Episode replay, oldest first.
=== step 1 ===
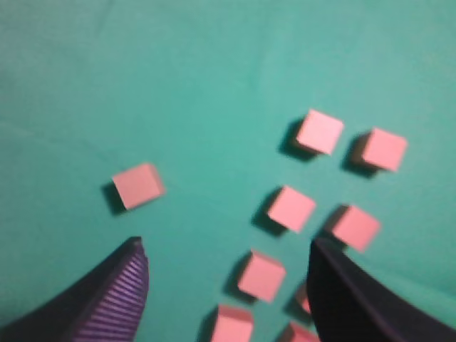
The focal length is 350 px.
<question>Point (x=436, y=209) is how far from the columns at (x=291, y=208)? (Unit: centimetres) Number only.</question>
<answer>15.1</answer>
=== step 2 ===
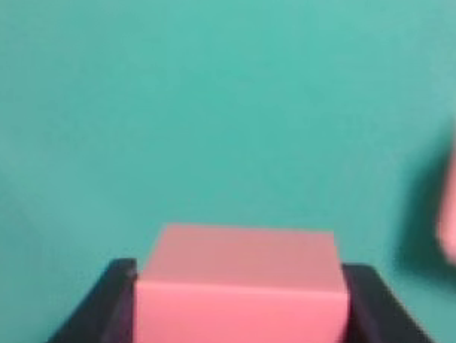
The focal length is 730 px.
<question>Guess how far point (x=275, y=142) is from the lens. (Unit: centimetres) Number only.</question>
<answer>23.1</answer>
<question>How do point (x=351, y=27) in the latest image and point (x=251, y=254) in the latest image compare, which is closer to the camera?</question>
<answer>point (x=251, y=254) in the latest image</answer>
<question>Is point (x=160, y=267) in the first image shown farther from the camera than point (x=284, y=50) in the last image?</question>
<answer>Yes.</answer>
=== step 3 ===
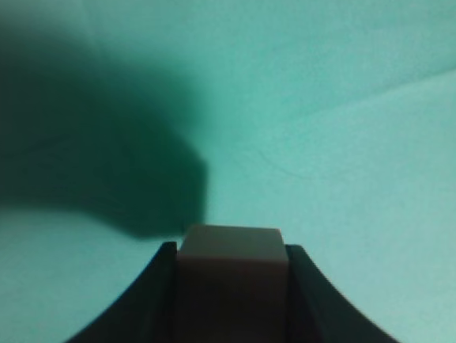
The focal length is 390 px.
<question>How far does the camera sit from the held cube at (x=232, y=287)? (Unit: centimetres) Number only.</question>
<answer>10.3</answer>
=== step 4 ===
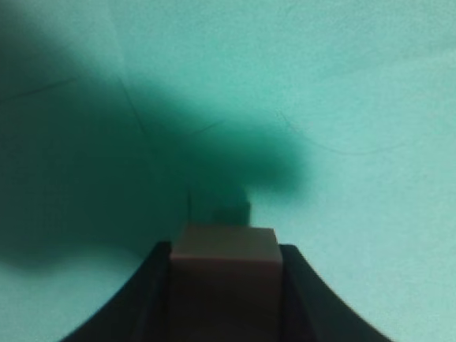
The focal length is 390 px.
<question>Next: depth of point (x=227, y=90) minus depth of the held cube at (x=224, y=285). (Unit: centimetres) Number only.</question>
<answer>3.2</answer>
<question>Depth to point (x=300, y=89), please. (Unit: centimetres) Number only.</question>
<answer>13.5</answer>
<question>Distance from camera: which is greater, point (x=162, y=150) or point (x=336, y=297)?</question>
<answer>point (x=162, y=150)</answer>
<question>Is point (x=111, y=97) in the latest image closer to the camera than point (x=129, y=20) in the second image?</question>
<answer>Yes.</answer>
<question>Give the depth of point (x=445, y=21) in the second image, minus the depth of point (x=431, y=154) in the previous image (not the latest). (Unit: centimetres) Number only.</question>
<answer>3.9</answer>
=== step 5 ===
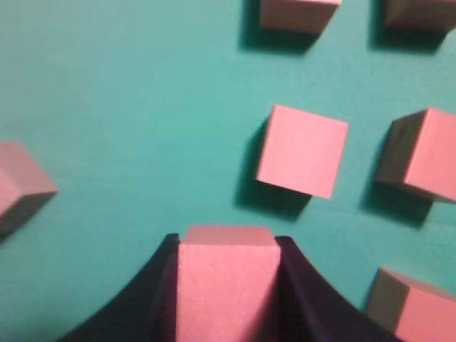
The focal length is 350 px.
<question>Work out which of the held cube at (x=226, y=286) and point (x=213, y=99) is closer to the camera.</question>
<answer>held cube at (x=226, y=286)</answer>
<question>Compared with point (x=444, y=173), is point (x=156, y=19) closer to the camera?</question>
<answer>No.</answer>
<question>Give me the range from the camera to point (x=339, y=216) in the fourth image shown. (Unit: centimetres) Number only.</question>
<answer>14.4</answer>
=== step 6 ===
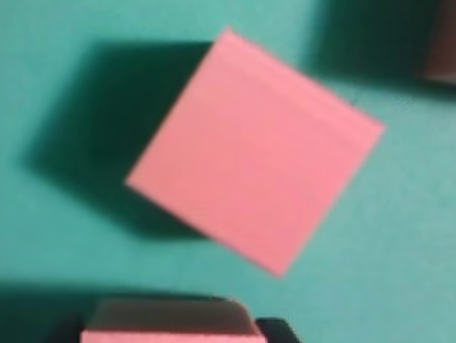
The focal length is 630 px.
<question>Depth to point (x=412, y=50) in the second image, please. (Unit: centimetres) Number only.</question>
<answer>21.1</answer>
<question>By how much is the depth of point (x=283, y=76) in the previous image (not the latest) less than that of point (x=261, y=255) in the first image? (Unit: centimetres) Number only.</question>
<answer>14.4</answer>
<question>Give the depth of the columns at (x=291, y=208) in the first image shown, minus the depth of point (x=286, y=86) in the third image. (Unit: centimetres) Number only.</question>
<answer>13.8</answer>
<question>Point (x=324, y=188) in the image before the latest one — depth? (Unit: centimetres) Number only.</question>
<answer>13.5</answer>
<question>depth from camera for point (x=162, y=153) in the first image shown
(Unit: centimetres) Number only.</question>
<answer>32.1</answer>
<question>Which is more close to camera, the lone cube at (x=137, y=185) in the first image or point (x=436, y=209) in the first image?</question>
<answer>lone cube at (x=137, y=185) in the first image</answer>
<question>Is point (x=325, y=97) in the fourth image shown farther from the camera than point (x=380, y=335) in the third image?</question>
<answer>Yes.</answer>
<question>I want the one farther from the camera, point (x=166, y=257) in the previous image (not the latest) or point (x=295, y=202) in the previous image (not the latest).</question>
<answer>point (x=295, y=202) in the previous image (not the latest)</answer>
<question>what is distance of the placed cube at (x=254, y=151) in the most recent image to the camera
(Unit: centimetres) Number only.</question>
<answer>10.3</answer>
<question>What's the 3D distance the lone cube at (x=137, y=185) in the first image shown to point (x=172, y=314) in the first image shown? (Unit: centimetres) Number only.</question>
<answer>12.3</answer>
